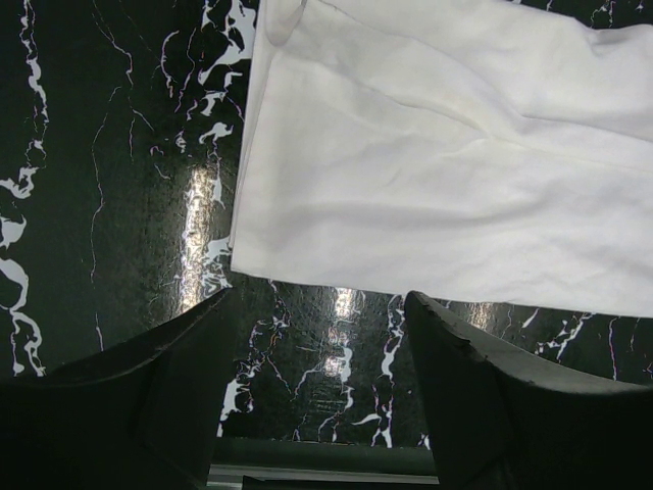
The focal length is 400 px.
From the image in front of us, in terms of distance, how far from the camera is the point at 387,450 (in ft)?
1.084

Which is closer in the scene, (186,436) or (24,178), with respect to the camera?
(186,436)

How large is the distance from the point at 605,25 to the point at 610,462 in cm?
33.5

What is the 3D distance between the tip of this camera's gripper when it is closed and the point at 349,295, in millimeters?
149

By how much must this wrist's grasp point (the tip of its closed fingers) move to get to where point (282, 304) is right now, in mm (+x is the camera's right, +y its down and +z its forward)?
(-32, 22, 143)

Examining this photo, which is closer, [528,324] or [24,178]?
[24,178]

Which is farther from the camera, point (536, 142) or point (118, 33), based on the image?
point (536, 142)

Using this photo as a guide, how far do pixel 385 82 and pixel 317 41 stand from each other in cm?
5.1

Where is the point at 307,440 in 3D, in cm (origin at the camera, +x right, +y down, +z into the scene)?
(-1.6, 15.4, 31.8)

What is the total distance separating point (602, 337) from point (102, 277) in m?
0.395

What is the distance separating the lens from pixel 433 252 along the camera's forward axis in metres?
0.285

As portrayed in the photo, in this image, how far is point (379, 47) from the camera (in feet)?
0.846

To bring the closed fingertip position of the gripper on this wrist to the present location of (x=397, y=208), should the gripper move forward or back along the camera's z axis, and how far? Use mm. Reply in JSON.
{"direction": "forward", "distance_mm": 125}

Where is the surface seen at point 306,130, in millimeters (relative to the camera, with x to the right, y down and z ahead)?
(-14, -77, 259)

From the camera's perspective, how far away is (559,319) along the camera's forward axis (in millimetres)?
323

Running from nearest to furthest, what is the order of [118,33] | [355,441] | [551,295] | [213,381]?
[213,381] < [118,33] < [551,295] < [355,441]

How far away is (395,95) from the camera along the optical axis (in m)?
0.263

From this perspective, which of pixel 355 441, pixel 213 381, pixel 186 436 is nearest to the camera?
pixel 186 436

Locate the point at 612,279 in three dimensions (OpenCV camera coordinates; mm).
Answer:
(223, 24, 308)

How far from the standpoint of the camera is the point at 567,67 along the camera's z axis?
278mm

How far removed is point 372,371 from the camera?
1.023 ft

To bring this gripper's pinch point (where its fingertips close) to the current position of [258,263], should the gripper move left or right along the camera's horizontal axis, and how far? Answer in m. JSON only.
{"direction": "left", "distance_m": 0.045}

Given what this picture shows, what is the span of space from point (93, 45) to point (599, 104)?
346 millimetres

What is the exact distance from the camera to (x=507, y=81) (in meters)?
0.276

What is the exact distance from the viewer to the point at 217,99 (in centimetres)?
25.8

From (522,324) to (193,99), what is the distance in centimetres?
29.8

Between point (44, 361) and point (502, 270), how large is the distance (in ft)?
1.106
